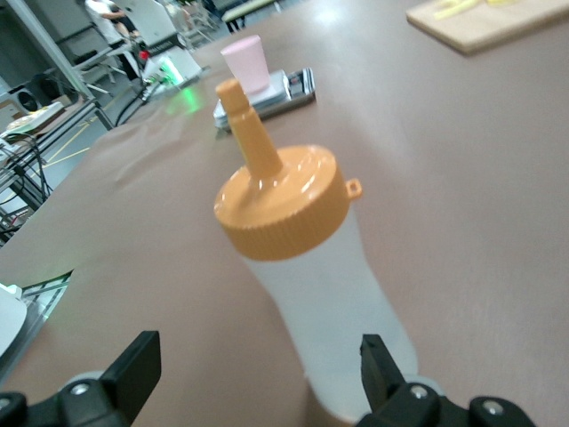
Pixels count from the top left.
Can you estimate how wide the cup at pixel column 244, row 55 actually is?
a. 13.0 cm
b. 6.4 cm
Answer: b
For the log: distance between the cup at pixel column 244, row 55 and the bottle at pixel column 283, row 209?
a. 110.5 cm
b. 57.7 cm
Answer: b
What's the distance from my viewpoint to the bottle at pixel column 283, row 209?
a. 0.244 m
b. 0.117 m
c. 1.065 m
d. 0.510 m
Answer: b
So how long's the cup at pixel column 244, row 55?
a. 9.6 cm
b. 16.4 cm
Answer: a
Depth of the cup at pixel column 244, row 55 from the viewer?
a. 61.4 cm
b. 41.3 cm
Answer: a
